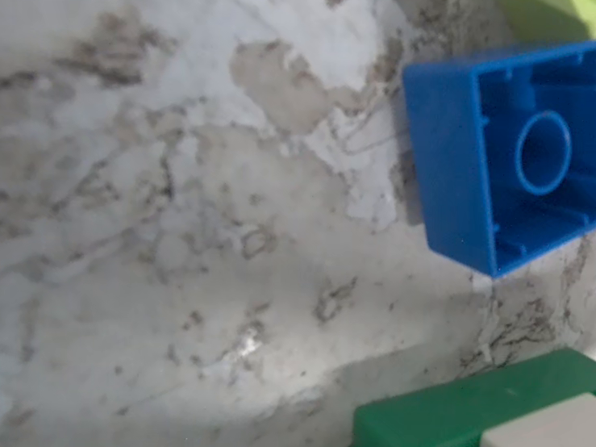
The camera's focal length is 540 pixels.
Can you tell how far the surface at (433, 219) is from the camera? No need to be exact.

10 centimeters

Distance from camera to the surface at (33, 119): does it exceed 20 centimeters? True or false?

false

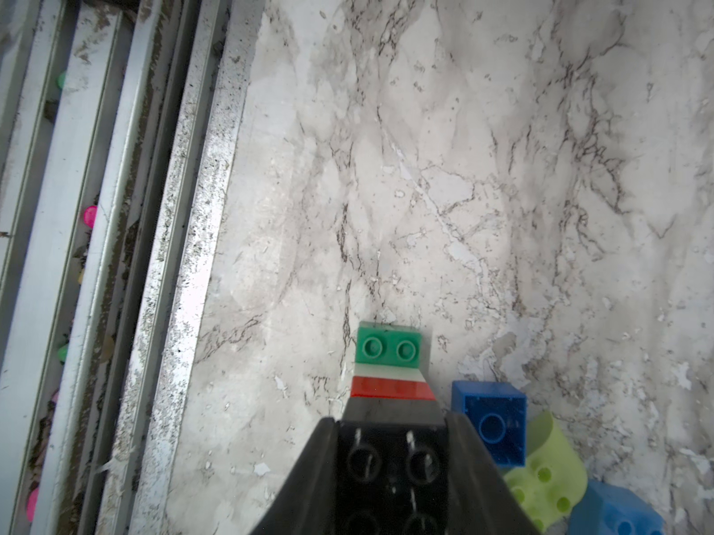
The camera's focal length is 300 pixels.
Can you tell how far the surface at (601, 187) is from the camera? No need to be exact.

16 centimeters

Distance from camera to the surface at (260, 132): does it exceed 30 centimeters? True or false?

false

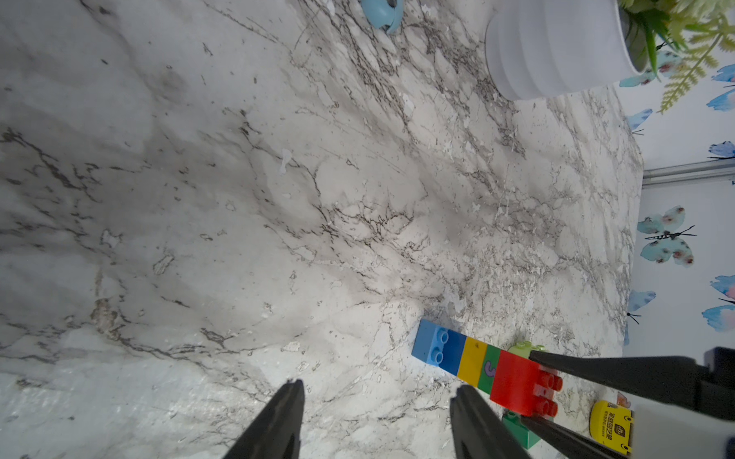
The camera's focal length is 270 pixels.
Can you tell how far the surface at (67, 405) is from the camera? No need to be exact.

13 centimeters

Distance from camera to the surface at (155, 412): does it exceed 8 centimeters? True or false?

true

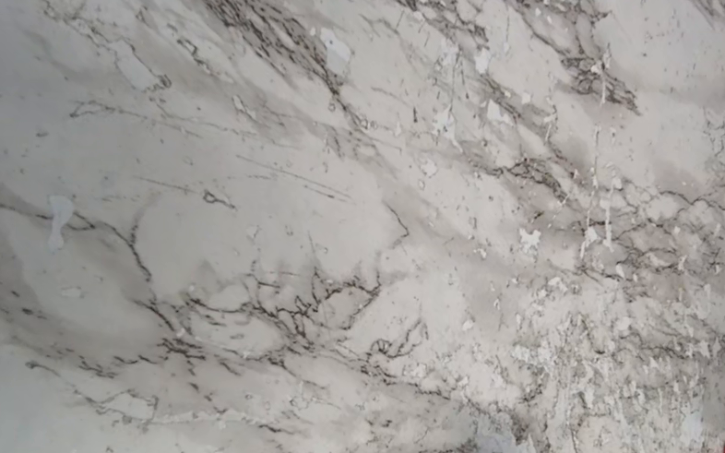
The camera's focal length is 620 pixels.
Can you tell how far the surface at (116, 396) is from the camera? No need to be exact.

20 centimeters

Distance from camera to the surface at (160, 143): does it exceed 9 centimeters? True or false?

true

